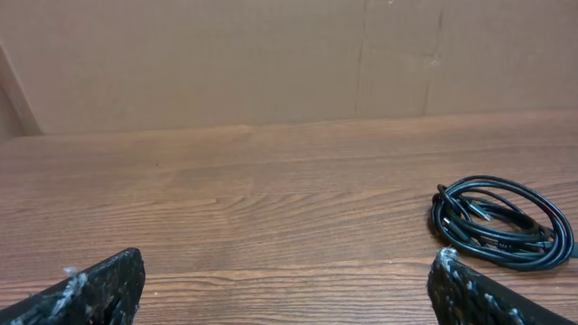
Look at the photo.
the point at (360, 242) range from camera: 32 centimetres.
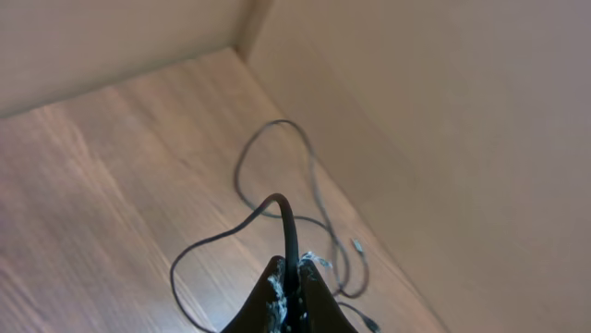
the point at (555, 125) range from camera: 37 centimetres.
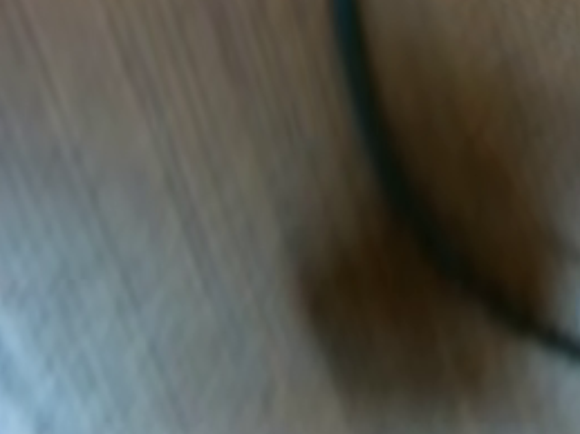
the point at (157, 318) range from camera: 14 centimetres.
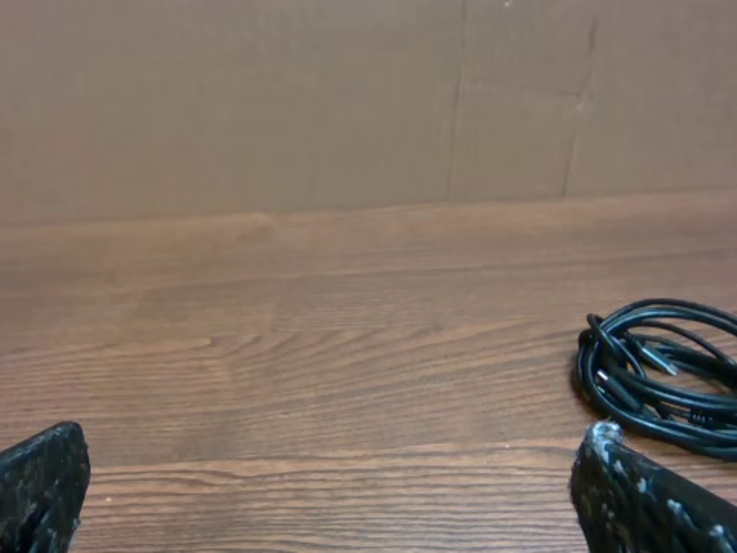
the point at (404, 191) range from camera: 62 centimetres.
